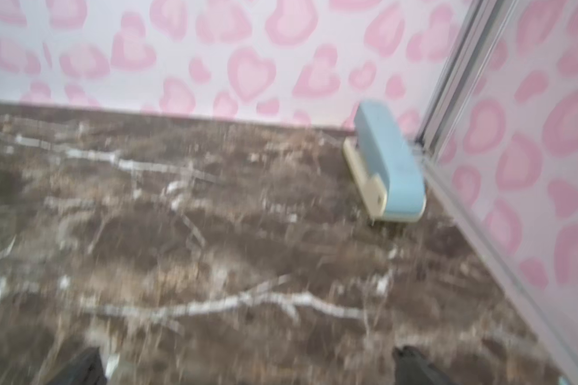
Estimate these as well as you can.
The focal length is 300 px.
After going 30 cm forward, am I still short of the grey-blue bar?
No
right of the claw: the grey-blue bar?
Yes
